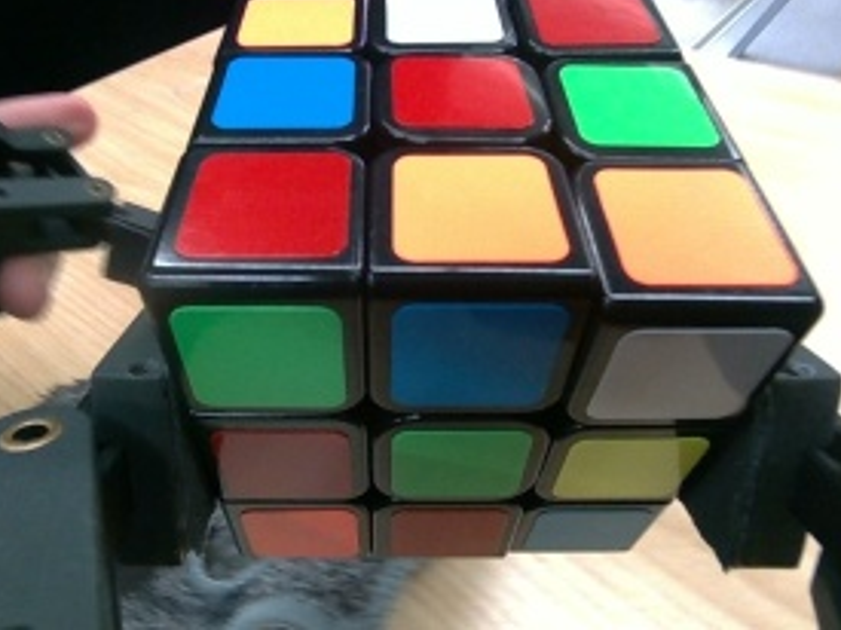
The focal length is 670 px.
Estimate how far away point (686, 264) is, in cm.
6.1
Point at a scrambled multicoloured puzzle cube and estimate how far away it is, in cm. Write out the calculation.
Pixel: (481, 295)
Endpoints: (145, 283), (796, 260)
Apparent size = √((796 − 145)² + (283 − 260)²) = 651 px
Physical size ≈ 6.0 cm
Depth = focal length × physical size / apparent size = 670 × 6.0 / 651 = 6.2 cm
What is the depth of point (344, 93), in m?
0.07
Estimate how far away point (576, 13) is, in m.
0.09
